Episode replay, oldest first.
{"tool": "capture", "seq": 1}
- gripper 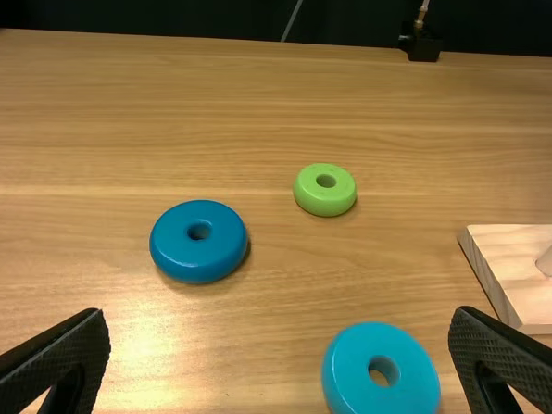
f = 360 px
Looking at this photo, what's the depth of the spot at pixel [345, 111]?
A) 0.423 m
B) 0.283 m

A

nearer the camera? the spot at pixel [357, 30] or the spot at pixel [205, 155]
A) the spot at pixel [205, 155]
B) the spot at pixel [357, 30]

A

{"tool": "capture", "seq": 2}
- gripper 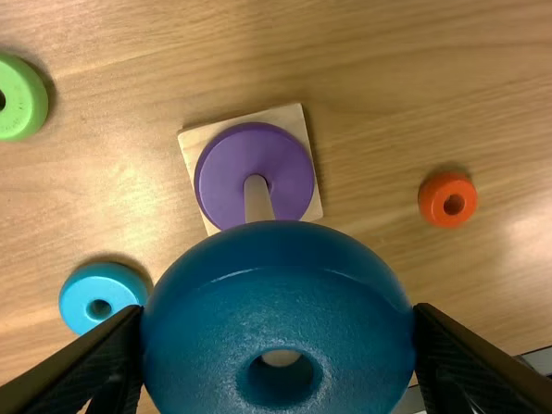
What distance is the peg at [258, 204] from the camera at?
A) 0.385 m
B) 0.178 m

B

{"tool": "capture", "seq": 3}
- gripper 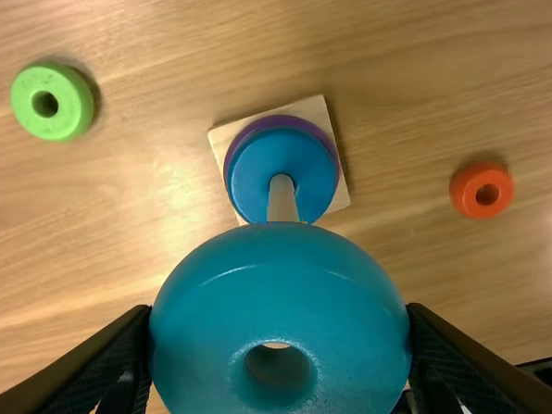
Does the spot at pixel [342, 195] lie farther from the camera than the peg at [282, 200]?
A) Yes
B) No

A

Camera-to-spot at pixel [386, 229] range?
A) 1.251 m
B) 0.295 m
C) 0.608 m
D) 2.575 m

B

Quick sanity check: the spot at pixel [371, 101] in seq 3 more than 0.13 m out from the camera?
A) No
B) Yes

B

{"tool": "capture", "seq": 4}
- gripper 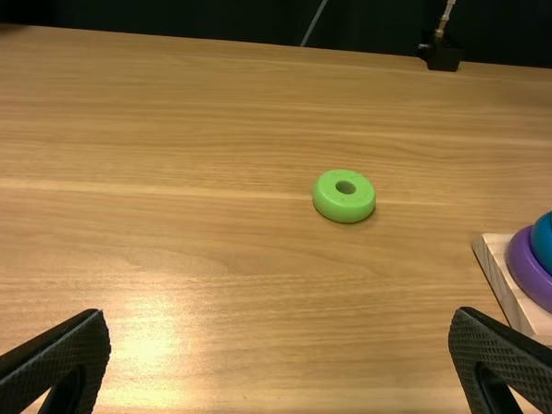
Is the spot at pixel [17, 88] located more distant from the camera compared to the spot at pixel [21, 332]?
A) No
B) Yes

B

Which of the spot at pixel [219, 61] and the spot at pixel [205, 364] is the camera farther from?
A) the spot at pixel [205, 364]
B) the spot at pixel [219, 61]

B

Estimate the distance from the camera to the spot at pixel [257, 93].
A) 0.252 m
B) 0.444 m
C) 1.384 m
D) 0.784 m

B

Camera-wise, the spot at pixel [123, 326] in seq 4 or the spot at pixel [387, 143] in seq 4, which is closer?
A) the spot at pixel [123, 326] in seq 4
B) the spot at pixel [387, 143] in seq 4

A

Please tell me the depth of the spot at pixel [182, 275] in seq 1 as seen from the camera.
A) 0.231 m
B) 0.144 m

A

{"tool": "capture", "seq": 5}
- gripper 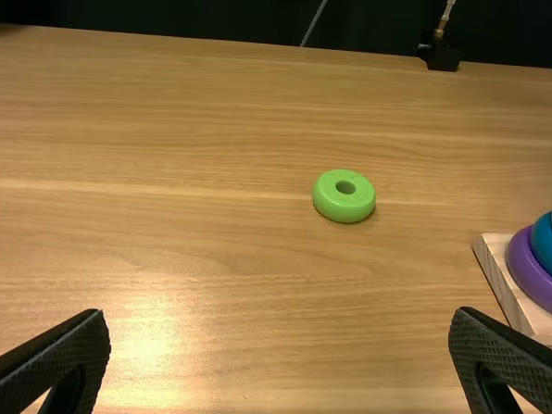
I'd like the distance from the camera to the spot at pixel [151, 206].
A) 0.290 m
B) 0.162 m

A

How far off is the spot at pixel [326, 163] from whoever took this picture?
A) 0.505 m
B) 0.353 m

B

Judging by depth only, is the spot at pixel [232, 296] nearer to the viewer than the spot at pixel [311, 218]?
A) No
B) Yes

B

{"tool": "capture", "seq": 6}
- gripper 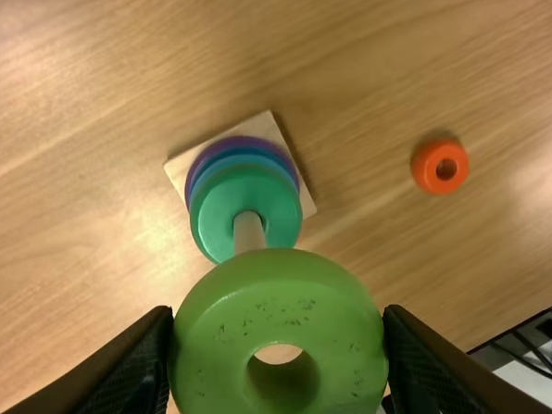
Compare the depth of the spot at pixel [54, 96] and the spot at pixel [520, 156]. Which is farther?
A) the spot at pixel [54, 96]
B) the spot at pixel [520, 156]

B

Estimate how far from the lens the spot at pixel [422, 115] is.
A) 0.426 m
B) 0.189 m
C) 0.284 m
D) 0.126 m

C

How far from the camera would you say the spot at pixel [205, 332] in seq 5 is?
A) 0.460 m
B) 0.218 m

B

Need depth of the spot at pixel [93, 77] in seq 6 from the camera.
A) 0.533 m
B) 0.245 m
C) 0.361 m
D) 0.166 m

B

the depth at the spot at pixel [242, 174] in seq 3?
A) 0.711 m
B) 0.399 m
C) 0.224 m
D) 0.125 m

C

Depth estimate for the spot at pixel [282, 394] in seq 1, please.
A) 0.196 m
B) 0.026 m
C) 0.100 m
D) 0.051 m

A

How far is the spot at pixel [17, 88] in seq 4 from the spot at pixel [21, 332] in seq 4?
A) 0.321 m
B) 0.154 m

A

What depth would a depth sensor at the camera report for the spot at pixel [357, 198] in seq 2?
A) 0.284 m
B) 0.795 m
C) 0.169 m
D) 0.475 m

A

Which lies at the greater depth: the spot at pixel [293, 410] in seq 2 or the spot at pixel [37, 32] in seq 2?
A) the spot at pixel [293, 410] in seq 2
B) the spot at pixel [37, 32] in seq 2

B

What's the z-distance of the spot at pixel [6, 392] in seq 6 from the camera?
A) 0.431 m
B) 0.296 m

B

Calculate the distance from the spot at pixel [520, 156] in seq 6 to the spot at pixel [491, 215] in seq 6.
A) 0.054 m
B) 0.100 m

A

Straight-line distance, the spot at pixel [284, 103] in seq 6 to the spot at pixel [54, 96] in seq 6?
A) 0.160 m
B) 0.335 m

A

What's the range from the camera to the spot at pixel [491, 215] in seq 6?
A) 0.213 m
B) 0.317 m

B

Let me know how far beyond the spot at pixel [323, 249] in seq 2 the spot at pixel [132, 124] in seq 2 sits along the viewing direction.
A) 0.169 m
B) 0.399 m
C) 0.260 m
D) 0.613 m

A

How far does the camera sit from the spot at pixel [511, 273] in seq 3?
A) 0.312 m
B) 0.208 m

A

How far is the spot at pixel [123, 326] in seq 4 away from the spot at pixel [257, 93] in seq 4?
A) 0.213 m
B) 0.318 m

B

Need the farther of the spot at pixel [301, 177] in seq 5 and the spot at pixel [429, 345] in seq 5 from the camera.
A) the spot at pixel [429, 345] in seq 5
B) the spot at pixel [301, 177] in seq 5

B

